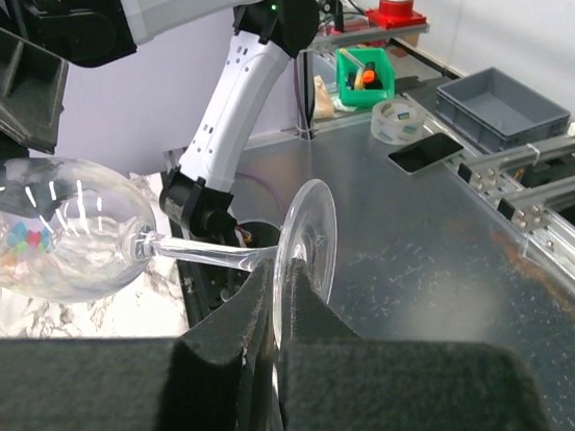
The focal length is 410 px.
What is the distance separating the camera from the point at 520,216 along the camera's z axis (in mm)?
649

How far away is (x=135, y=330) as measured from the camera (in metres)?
0.54

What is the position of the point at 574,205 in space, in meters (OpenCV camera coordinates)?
(0.580, -0.020, 0.798)

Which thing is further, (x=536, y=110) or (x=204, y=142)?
(x=536, y=110)

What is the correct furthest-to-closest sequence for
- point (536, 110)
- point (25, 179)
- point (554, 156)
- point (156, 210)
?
1. point (536, 110)
2. point (554, 156)
3. point (156, 210)
4. point (25, 179)

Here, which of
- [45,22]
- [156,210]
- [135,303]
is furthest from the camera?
[156,210]

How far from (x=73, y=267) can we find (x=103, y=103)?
0.65 m

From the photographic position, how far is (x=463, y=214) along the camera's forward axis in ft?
2.22

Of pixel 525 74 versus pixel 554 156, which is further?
pixel 525 74

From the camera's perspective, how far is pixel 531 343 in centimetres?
49.9

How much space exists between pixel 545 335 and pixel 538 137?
6.942 ft

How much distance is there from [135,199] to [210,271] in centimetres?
42.0

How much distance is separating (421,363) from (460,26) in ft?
10.61

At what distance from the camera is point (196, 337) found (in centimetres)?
7.8

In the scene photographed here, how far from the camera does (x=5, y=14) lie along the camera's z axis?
1.021 feet

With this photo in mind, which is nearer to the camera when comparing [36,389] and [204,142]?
[36,389]

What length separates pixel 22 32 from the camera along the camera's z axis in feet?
1.02

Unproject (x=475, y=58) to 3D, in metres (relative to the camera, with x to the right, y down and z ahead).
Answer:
(1.273, -1.062, 2.706)

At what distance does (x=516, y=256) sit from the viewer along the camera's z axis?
604 mm

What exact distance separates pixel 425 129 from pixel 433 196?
0.20m

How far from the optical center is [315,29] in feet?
1.64

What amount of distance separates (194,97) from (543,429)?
82.6 centimetres

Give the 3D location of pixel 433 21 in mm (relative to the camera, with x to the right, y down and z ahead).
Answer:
(1092, -1451, 2995)
